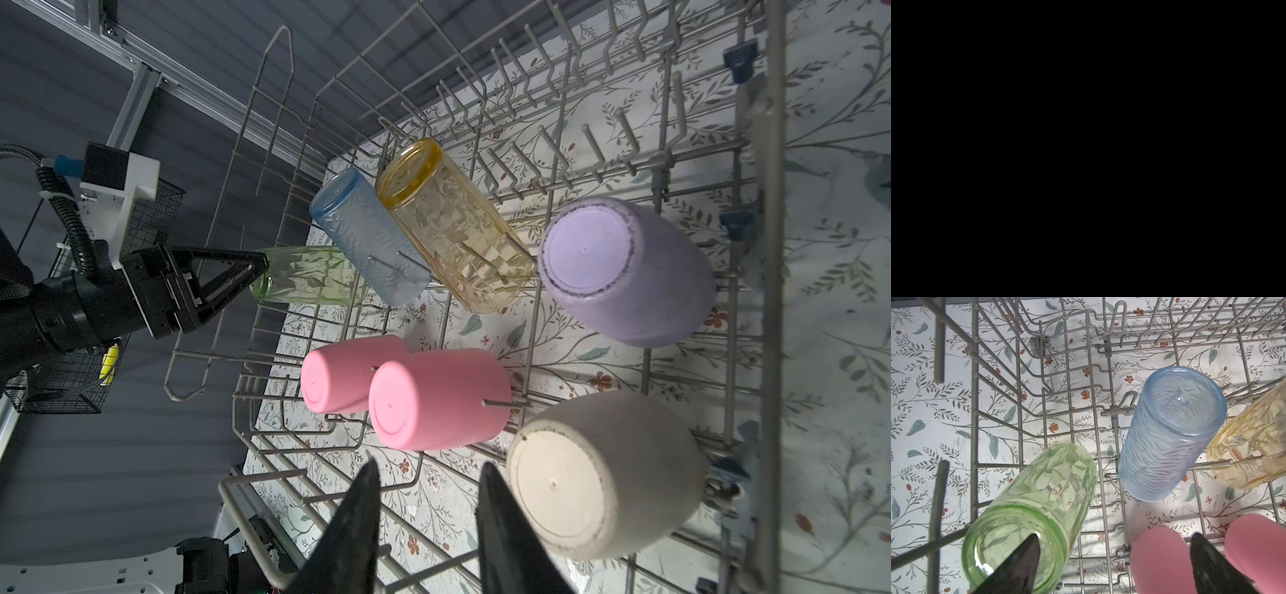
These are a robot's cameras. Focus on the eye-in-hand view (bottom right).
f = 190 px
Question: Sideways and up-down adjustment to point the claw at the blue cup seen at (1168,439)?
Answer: 40 millimetres to the right, 23 millimetres up.

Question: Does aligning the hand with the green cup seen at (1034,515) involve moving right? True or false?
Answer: False.

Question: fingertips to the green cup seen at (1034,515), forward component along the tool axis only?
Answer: About 19 millimetres.

